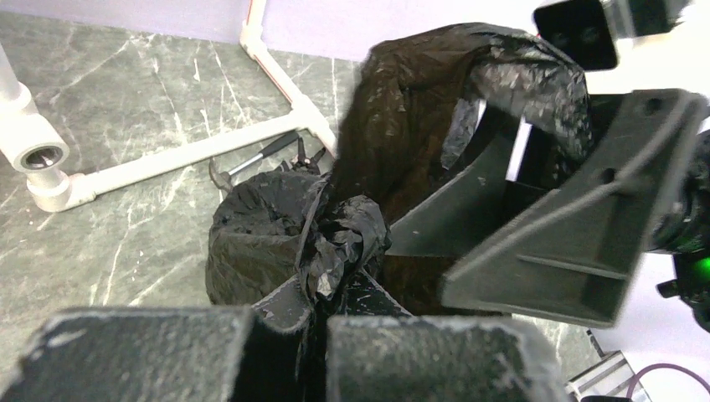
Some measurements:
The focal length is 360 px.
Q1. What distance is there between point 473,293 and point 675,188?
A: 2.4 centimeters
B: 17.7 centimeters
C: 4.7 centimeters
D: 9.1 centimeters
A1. D

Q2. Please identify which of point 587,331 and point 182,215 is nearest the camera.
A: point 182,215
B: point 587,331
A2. A

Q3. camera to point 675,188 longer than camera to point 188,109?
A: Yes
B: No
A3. B

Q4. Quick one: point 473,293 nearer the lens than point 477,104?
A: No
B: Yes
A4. B

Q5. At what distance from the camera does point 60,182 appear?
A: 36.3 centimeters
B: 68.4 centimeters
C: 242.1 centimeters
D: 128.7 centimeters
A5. A

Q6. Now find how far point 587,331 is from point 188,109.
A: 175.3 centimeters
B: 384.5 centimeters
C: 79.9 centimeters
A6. C

